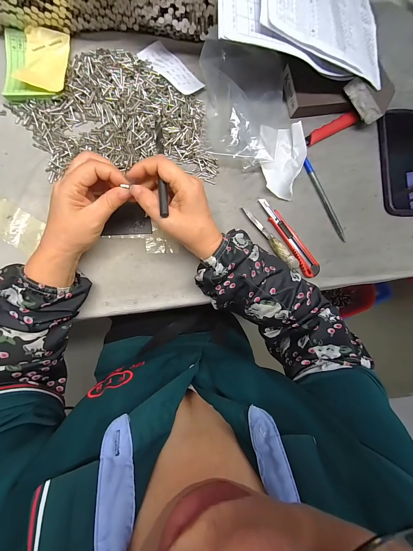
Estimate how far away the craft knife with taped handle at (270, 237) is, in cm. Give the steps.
Opposite edges: (241, 209), (298, 267)
Actual span across the view ≈ 11.9 cm
Span in pixels = √((298 − 241)² + (267 − 209)²) = 81 px
Focal length ≈ 230 px
Distance from the camera = focal length × actual span ÷ span in pixels = 230 × 11.9 ÷ 81 = 33.8 cm
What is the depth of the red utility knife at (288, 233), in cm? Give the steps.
Opposite edges: (264, 199), (315, 276)
Actual span across the view ≈ 13.8 cm
Span in pixels = √((315 − 264)² + (276 − 199)²) = 92 px
Distance from the camera = focal length × actual span ÷ span in pixels = 230 × 13.8 ÷ 92 = 34.5 cm
